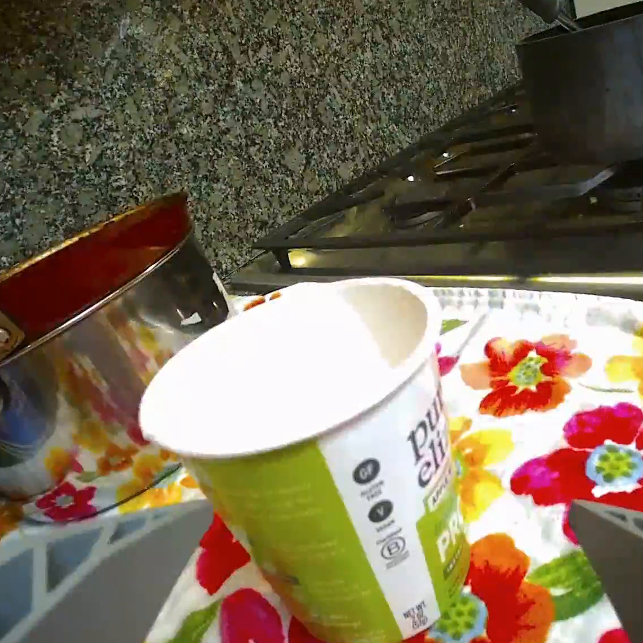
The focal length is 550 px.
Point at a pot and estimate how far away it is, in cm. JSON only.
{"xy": [20, 383], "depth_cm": 23.8}
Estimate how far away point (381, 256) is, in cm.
45.5
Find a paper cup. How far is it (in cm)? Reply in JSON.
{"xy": [266, 391], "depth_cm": 18.3}
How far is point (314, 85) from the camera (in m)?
0.68
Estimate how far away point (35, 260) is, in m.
0.22
